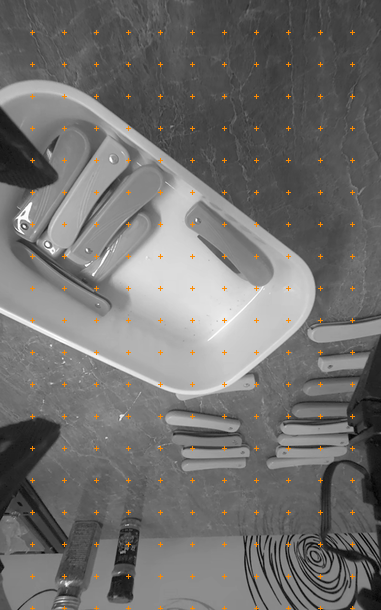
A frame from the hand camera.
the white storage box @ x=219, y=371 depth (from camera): 248 millimetres
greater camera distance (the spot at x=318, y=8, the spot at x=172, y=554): the spot at x=172, y=554
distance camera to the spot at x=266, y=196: 217 millimetres
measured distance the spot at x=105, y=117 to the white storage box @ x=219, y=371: 217 millimetres
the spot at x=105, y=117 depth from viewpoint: 135 millimetres
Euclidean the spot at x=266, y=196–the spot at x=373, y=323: 178 millimetres
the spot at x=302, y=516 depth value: 509 millimetres
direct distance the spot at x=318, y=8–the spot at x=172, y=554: 873 millimetres
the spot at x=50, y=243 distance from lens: 225 millimetres
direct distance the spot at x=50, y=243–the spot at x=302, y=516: 652 millimetres
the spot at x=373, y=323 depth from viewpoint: 272 millimetres
